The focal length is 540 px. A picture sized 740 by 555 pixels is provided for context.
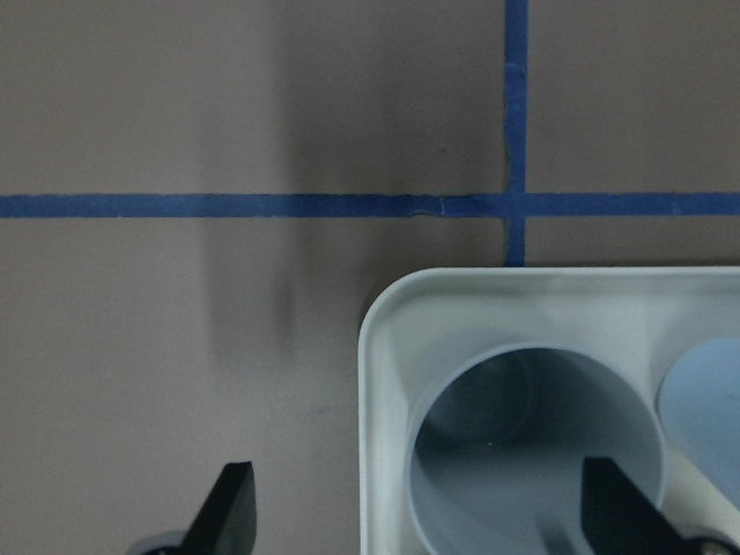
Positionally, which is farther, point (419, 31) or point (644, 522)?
point (419, 31)

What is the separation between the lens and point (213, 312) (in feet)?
0.756

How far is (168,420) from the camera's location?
0.236m

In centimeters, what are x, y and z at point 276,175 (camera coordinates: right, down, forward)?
(-4.2, -4.2, 22.4)

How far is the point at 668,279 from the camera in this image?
0.743 ft

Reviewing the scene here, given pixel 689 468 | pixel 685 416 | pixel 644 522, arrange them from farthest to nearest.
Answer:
pixel 689 468, pixel 685 416, pixel 644 522

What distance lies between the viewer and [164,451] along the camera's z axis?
0.779ft

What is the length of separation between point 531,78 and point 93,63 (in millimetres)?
177

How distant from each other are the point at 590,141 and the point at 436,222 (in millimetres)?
72

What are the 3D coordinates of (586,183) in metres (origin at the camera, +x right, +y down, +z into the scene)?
(0.087, -0.039, 0.228)

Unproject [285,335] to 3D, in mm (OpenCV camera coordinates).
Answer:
(-40, 26, 232)

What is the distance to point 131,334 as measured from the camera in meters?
0.231

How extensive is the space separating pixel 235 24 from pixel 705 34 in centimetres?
19.2

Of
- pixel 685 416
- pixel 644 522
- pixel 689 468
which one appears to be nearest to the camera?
pixel 644 522

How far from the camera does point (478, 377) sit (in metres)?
0.225

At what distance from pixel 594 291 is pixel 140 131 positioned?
19.9cm

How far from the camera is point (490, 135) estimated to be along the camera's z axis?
224 millimetres

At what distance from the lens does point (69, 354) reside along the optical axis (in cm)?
23.1

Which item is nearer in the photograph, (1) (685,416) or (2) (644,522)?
(2) (644,522)

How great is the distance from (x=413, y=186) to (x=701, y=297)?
130 mm

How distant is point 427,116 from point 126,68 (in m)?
0.122

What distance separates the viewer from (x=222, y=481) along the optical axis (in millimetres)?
127

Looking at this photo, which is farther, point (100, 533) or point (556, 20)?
point (100, 533)
